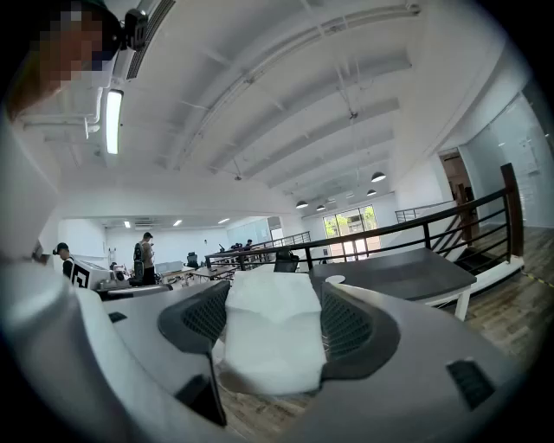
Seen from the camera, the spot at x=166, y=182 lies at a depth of 2.84 meters.
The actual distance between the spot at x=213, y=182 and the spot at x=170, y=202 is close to 1.59 meters.
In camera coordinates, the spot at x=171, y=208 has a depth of 2.91 meters.
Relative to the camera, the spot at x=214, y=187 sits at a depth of 4.08 meters.
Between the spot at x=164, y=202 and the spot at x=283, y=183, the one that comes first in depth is the spot at x=164, y=202.
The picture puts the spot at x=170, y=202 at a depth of 2.89 meters.
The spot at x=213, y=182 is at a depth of 4.07 meters.
